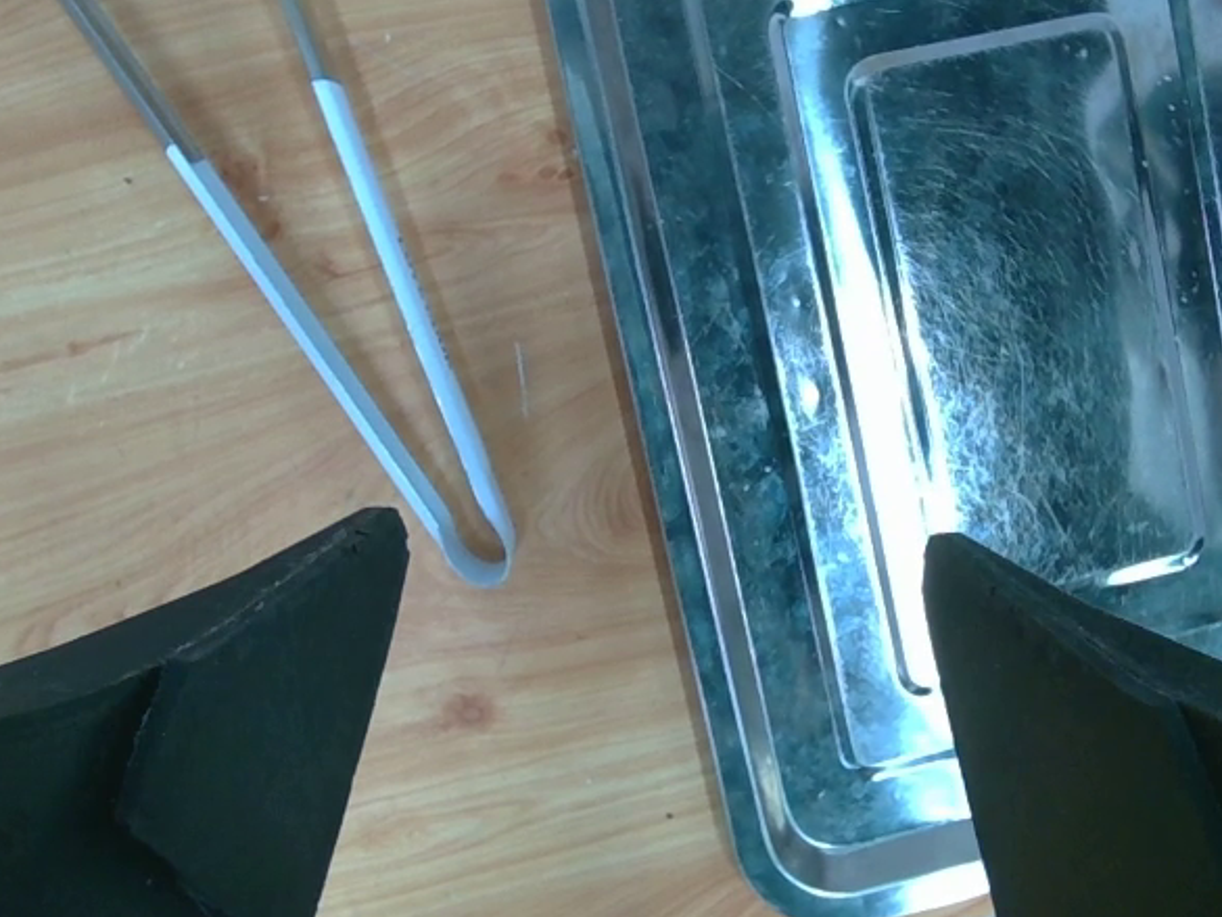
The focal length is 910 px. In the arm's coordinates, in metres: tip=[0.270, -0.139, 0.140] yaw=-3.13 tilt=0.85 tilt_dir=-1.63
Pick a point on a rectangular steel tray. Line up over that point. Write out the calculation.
Rectangular steel tray: at (1018, 297)
Spot straight below the gripper: (633, 479)
Gap right in the picture: about 0.120 m
Gap up in the picture: about 0.059 m
Picture right, in the arm's axes = (cos(yaw), sin(yaw)) = (cos(-3.13), sin(-3.13)) = (-1.000, -0.012)
Picture up, in the arm's axes = (-sin(yaw), cos(yaw)) = (0.012, -1.000)
Move = gap right * picture right + gap up * picture up = 0.120 * (-1.000, -0.012) + 0.059 * (0.012, -1.000) = (-0.119, -0.060) m
Target = tip + move = (0.270, -0.139) + (-0.119, -0.060) = (0.151, -0.199) m
Distance to move = sqrt((-0.119)^2 + (-0.060)^2) = 0.133 m
Lined up before moving (within 0.02 m)? 0.133 >= 0.02, so no
